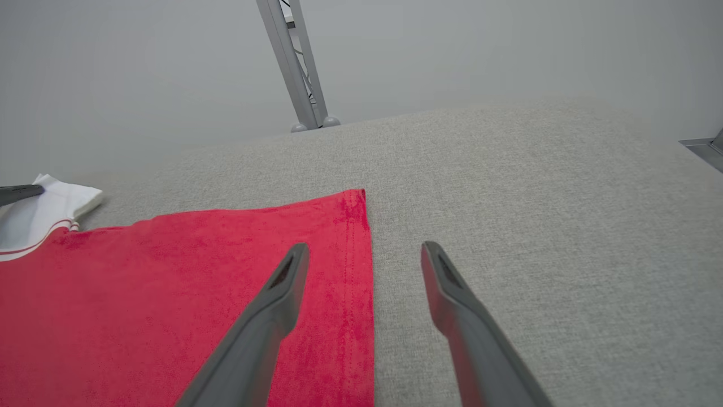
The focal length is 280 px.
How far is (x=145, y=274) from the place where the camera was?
0.199 meters

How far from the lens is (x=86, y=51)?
50.5cm

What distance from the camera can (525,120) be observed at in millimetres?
286

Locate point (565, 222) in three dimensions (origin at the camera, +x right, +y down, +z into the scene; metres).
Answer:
(0.138, -0.002, 0.186)

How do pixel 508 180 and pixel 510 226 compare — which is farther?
pixel 508 180

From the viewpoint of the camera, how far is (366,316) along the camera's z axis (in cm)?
15.6

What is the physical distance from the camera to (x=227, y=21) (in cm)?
48.7

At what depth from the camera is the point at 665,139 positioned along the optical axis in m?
0.244

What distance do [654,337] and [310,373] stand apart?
0.574 feet

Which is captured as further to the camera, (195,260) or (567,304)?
(195,260)

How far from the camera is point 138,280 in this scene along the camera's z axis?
19.7 cm

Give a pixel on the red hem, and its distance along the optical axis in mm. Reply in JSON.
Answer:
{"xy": [362, 271], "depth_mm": 176}

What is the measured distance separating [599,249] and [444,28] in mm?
503

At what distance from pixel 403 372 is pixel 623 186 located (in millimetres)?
215

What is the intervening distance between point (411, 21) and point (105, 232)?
55.3cm

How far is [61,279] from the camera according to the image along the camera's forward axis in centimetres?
21.0

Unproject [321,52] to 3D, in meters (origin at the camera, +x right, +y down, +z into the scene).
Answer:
(-0.078, -0.333, 0.536)

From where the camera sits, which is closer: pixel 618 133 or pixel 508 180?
pixel 508 180
